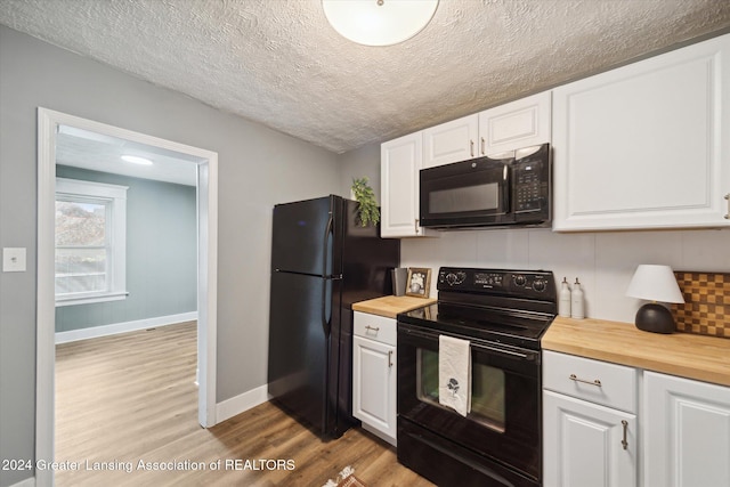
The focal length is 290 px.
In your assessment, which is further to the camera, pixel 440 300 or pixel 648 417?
pixel 440 300

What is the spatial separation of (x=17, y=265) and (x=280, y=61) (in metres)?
1.70

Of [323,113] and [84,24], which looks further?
[323,113]

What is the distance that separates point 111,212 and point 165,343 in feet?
7.01

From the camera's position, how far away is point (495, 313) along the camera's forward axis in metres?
1.88

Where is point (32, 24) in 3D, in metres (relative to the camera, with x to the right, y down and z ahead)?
(-1.60, -1.05, 1.37)

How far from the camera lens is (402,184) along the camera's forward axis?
219 cm

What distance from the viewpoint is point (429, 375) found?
169cm

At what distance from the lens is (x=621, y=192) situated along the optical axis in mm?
1380

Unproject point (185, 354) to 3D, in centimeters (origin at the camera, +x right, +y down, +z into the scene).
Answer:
(-222, 137, 353)

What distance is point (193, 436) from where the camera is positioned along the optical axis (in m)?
2.02

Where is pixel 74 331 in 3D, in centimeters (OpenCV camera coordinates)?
(-395, 120, 389)

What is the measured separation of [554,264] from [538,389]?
86 cm

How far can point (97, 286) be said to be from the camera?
4191 millimetres

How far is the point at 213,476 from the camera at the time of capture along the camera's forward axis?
5.46ft

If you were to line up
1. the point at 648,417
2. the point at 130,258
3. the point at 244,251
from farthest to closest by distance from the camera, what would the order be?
1. the point at 130,258
2. the point at 244,251
3. the point at 648,417

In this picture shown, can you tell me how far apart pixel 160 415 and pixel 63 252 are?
324 cm

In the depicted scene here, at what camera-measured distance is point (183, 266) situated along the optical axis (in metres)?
4.93

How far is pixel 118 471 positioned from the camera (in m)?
1.69

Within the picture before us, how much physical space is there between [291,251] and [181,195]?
3779 millimetres

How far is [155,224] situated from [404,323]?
471 cm

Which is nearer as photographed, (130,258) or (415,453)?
(415,453)

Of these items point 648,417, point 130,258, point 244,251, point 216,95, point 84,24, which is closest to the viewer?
point 648,417
